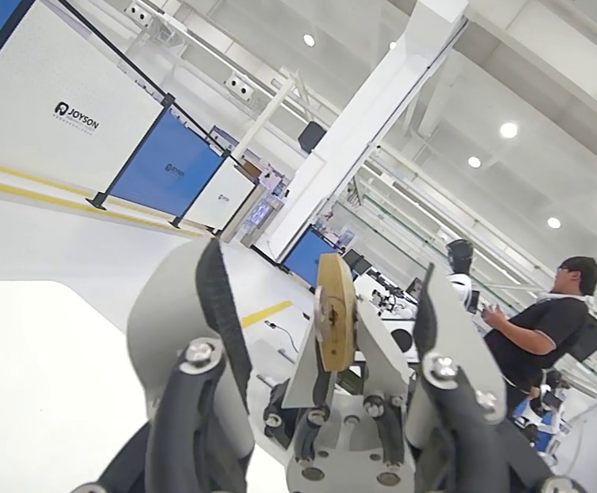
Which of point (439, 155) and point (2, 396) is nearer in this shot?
point (2, 396)

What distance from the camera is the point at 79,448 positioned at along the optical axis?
1.390 ft

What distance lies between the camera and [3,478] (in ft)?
1.117

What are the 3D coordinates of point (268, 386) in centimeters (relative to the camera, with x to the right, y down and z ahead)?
(-20.6, 94.5, 255.9)

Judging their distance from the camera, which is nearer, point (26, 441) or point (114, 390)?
point (26, 441)

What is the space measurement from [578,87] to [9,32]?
21.131 ft

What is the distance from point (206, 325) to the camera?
0.371 feet

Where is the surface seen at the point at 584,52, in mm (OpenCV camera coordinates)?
(4083, -2816, 5107)

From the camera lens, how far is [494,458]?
0.252 ft

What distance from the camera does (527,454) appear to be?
0.088 m

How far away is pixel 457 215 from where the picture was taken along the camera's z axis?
7.269m

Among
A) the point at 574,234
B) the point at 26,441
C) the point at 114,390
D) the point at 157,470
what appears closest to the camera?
the point at 157,470

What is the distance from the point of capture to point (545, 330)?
5.579 ft

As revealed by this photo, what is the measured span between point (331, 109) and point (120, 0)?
4.276 m

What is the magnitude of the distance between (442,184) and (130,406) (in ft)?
25.424

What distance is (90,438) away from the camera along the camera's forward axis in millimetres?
444

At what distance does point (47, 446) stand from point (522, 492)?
475 millimetres

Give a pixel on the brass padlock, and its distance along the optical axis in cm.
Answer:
(335,315), 17.0 cm
